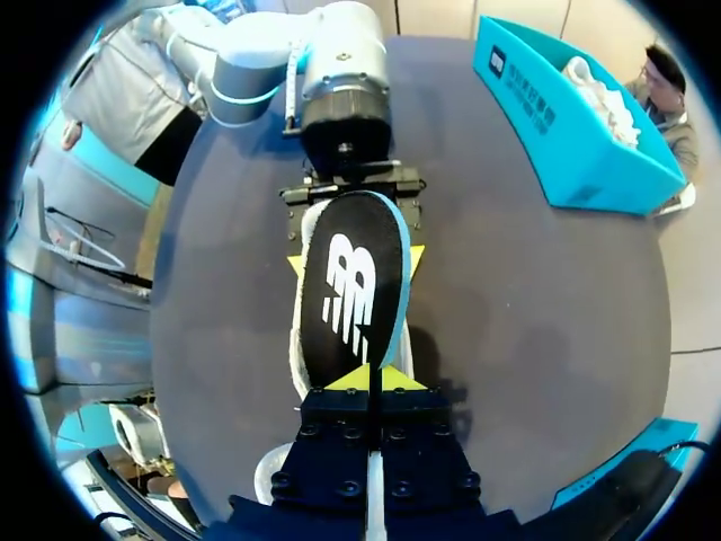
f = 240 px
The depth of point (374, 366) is 10.9 cm.
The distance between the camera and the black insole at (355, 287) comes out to 12.0 cm.
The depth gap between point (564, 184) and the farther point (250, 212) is 8.2 cm.
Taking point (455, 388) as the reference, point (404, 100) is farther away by 9.3 cm.
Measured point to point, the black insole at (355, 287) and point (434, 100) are 35.7 cm apart.
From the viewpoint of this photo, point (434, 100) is 29.9 cm away.
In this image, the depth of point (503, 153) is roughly 26.4 cm.
